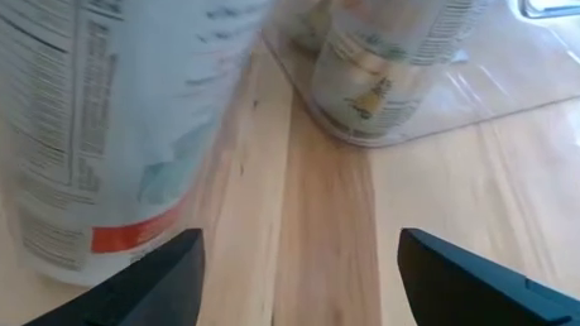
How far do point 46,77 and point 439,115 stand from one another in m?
0.214

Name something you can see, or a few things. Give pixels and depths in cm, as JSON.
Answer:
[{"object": "can", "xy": [97, 111], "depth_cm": 8.3}]

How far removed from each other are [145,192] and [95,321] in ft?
0.168

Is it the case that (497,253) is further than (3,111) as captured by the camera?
Yes

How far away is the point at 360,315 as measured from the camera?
0.161m

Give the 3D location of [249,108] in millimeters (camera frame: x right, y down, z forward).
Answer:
(-21, -29, 214)

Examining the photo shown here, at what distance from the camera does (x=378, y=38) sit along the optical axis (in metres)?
0.168

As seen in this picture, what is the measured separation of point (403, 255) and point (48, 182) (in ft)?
0.299

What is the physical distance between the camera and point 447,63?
184 mm

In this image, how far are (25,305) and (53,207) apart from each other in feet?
0.185

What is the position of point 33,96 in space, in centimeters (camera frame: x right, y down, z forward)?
(-5.3, -1.4, 8.2)

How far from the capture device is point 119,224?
112 millimetres

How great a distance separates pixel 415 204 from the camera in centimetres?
20.1

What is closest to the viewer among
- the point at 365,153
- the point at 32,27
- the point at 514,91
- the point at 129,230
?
the point at 32,27

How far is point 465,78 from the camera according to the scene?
0.271 meters

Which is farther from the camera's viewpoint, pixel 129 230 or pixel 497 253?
pixel 497 253

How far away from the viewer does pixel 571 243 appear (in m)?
0.208

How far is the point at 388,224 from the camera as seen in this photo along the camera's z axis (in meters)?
0.190
